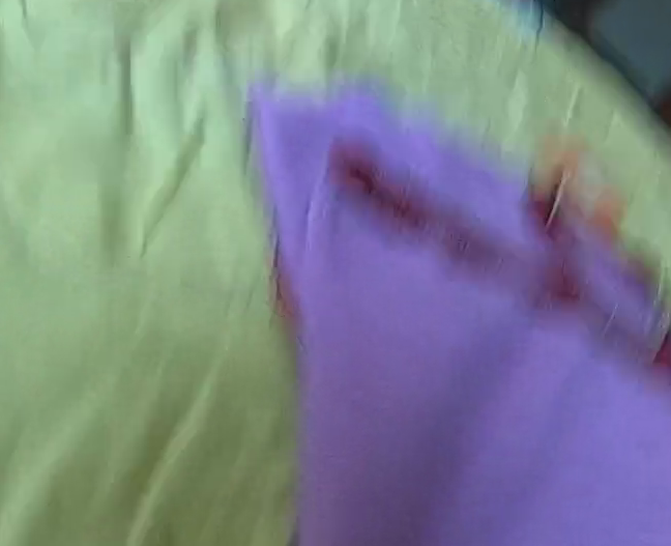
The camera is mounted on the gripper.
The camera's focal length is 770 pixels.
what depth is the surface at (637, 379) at 435 millimeters
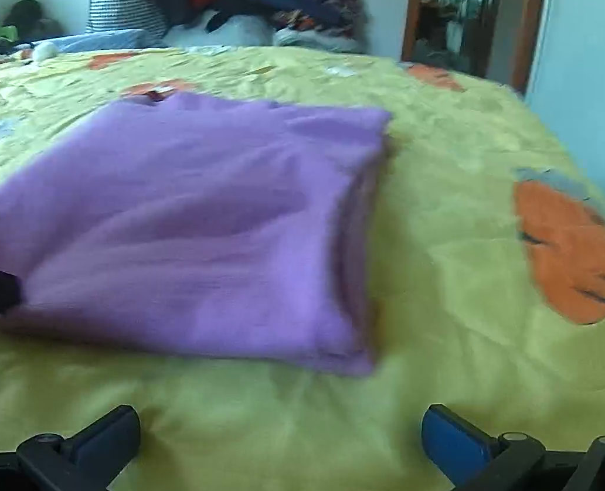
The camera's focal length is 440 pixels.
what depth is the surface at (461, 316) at 189 millimeters
